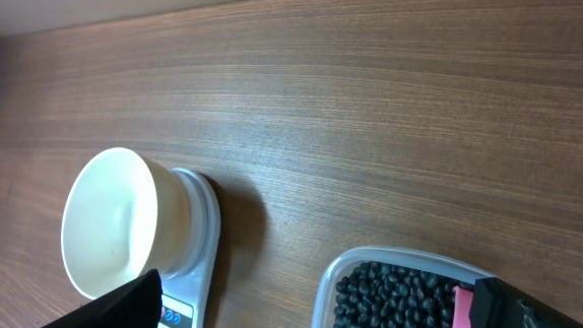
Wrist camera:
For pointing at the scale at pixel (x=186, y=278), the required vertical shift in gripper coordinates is down.
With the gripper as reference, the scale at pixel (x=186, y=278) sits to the left.
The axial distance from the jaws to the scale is 23.7 cm.
